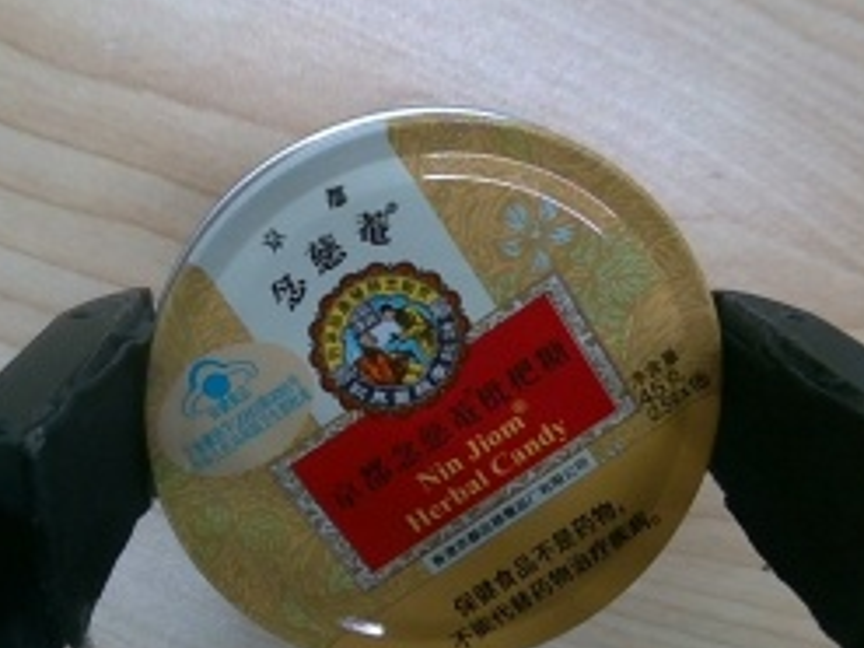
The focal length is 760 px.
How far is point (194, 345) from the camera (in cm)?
7.4
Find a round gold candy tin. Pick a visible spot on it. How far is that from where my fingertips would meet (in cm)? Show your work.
Where the fingertips would meet: pixel (426, 338), depth ~ 11.2 cm
Round gold candy tin: pixel (432, 397), depth ~ 7.6 cm
Forward = object depth - fingertip depth = 7.6 - 11.2 = -3.6 cm
Right of the fingertips ~ -0.2 cm
Down from the fingertips ~ 0.4 cm
Distance = sqrt(forward**2 + right**2 + down**2) = sqrt((-3.6)**2 + (-0.2)**2 + 0.4**2) = 3.6 cm
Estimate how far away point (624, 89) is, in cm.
12.3
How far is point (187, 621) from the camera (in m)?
0.133
